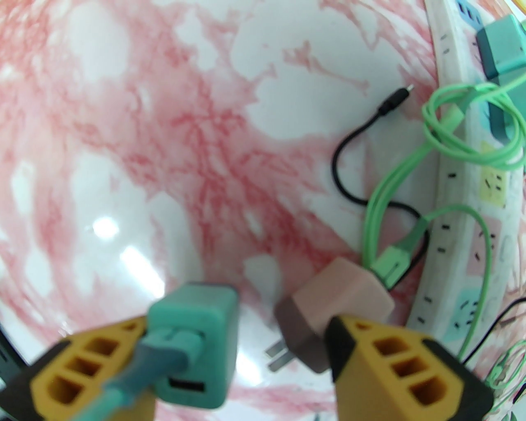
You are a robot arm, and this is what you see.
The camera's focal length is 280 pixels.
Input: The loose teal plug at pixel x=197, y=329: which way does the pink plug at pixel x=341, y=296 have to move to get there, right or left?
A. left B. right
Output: A.
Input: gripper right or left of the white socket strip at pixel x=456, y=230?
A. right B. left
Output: B.
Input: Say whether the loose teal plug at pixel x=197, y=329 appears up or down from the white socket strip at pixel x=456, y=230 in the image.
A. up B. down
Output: B.
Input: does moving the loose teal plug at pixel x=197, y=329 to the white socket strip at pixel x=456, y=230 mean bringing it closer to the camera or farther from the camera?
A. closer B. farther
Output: B.
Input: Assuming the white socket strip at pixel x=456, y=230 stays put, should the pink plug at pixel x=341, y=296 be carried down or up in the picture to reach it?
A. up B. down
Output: A.
